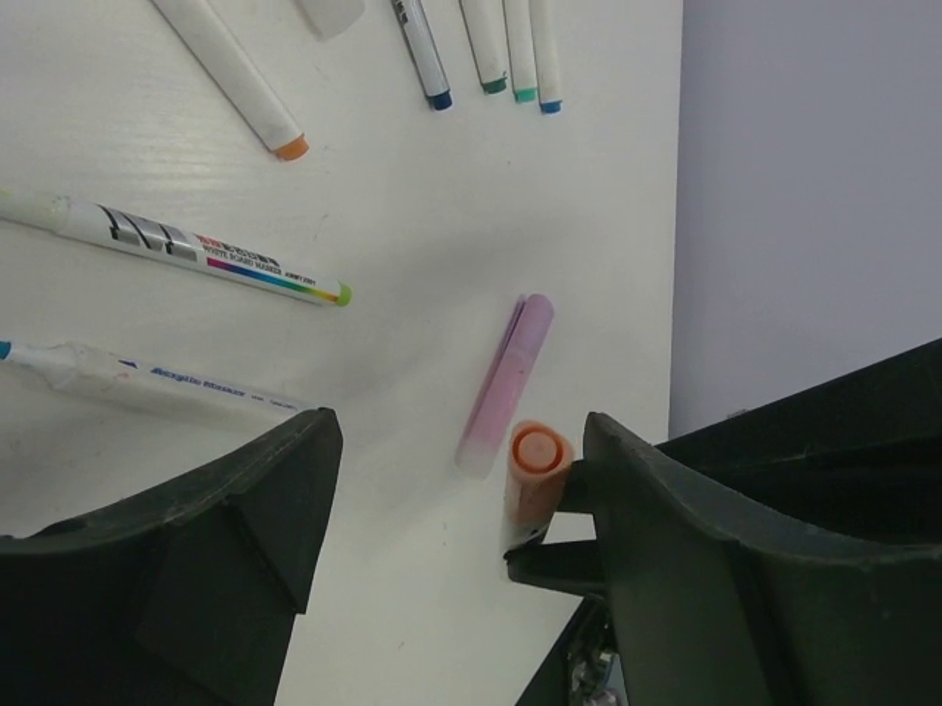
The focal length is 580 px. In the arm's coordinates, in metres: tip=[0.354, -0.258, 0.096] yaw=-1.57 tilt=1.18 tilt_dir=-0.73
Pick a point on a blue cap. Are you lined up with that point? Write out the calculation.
Blue cap: at (439, 102)
Going straight down, the gripper lands at: (250, 387)
Error right in the picture ≈ 0.103 m
Error up in the picture ≈ 0.117 m
Picture right, in the arm's axes = (cos(yaw), sin(yaw)) = (cos(-1.57), sin(-1.57)) = (0.001, -1.000)
Picture up, in the arm's axes = (-sin(yaw), cos(yaw)) = (1.000, 0.001)
Move = error right * picture right + error up * picture up = 0.103 * (0.001, -1.000) + 0.117 * (1.000, 0.001) = (0.117, -0.103) m
Goal = tip + move = (0.354, -0.258) + (0.117, -0.103) = (0.471, -0.361) m
Length of the move = sqrt(0.117^2 + (-0.103)^2) = 0.156 m
Lined up (within 0.02 m)? 0.156 >= 0.02, so no
